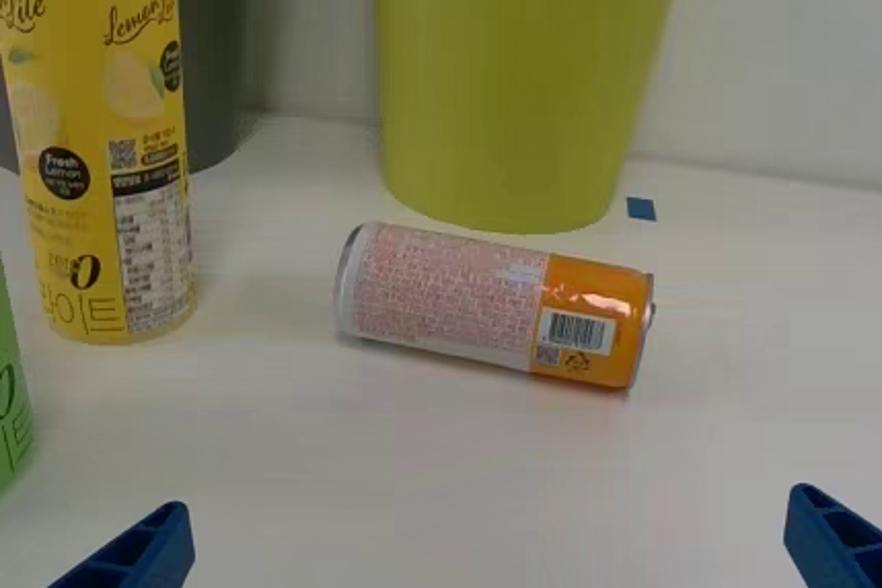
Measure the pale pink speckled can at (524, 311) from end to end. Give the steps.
Real span ~ 13.2 cm
Edge pixels: (339, 274), (647, 336)
Span in pixels = sqrt((647 - 339)**2 + (336 - 274)**2) = 314 px
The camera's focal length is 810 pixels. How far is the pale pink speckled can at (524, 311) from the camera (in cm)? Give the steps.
Distance = focal length * real span / span in pixels = 810 * 13.2 / 314 = 34.1 cm
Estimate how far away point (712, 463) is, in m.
0.325
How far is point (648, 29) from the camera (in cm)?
47.3
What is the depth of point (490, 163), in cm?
47.6
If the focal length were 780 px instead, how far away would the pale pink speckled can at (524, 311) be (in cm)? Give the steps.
Distance = focal length * real span / span in pixels = 780 * 13.2 / 314 = 32.8 cm
